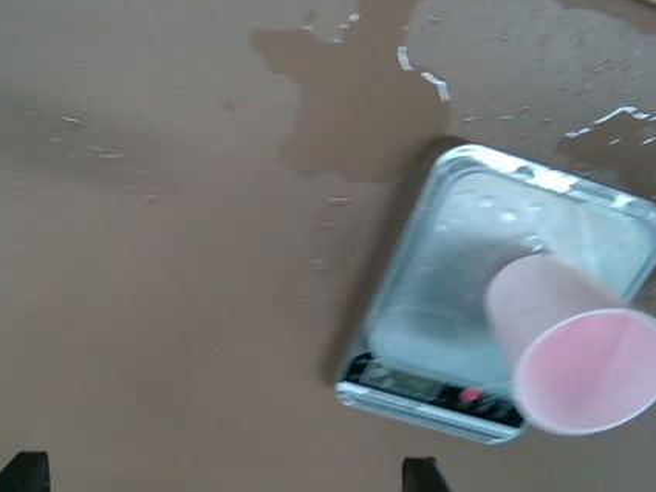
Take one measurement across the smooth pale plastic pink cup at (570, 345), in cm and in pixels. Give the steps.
True span ~ 7.5 cm
Edges: (526, 416), (606, 290)
Span in pixels = sqrt((606 - 526)**2 + (416 - 290)**2) = 149 px
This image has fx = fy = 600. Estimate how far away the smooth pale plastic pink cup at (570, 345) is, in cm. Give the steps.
Distance from the camera = focal length * true span / span in pixels = 600 * 7.5 / 149 = 30.2 cm
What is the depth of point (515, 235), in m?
0.35
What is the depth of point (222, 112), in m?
0.37
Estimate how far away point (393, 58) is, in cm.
34.8
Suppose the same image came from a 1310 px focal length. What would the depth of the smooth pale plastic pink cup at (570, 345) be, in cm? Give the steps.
Distance from the camera = focal length * true span / span in pixels = 1310 * 7.5 / 149 = 65.9 cm
